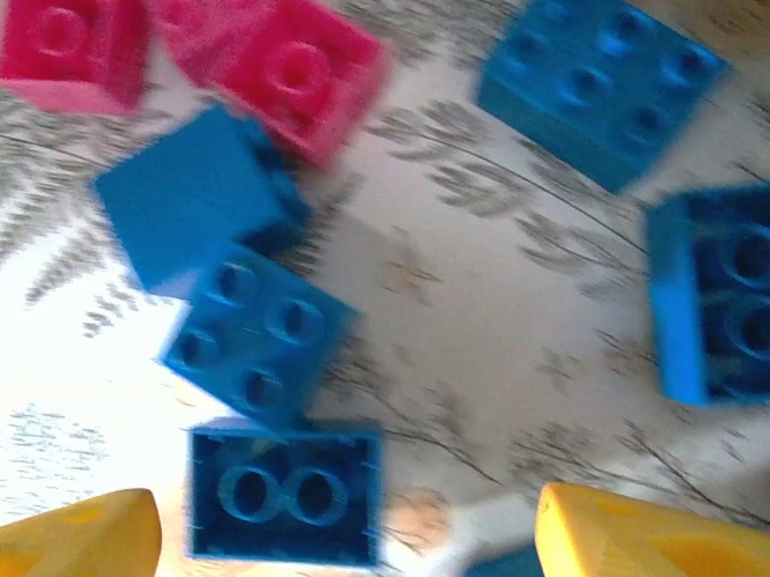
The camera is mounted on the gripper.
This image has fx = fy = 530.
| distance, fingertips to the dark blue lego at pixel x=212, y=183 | 7.8 cm |
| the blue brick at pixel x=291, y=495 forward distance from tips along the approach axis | 2.6 cm |
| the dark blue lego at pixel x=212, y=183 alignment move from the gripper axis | 3.1 cm to the left, 4.7 cm up |
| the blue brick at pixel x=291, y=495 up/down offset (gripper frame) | 2.1 cm down |
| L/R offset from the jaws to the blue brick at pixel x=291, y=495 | 1.3 cm to the left |
